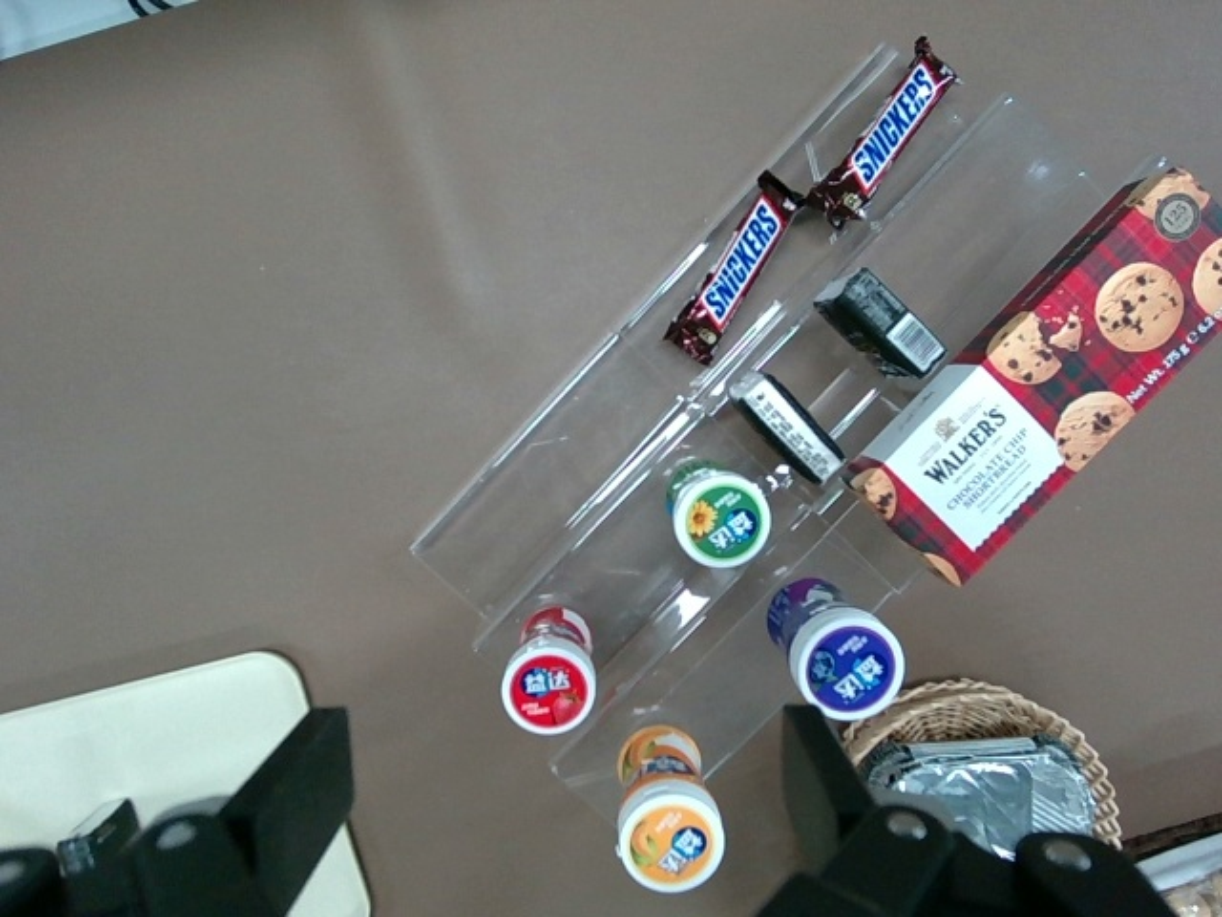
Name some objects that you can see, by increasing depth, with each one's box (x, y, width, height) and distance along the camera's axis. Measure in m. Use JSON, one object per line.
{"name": "small white-lidded jar", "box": [768, 579, 137, 141], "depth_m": 0.386}
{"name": "small white-lidded jar", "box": [617, 726, 109, 168], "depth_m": 0.400}
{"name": "small white-lidded jar", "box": [666, 458, 105, 109], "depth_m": 0.404}
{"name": "small white-lidded jar", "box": [502, 606, 94, 130], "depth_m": 0.415}
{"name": "small black box", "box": [813, 267, 132, 111], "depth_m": 0.441}
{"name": "brown candy bar", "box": [806, 36, 153, 193], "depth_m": 0.501}
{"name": "brown candy bar", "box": [664, 172, 138, 193], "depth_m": 0.518}
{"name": "wicker basket", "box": [842, 680, 279, 168], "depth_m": 0.573}
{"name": "clear plastic tray", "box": [412, 48, 690, 772], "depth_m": 0.583}

